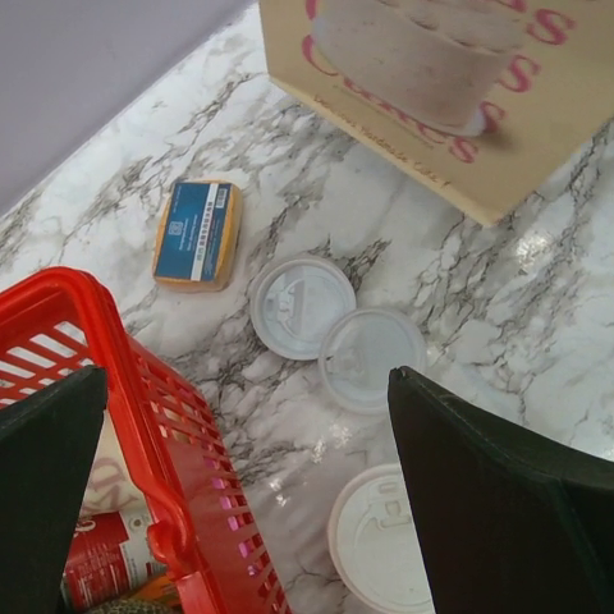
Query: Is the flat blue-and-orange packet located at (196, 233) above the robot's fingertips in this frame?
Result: yes
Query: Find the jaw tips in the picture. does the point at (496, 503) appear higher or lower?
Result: lower
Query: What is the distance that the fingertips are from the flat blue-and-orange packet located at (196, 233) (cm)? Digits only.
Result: 34.9
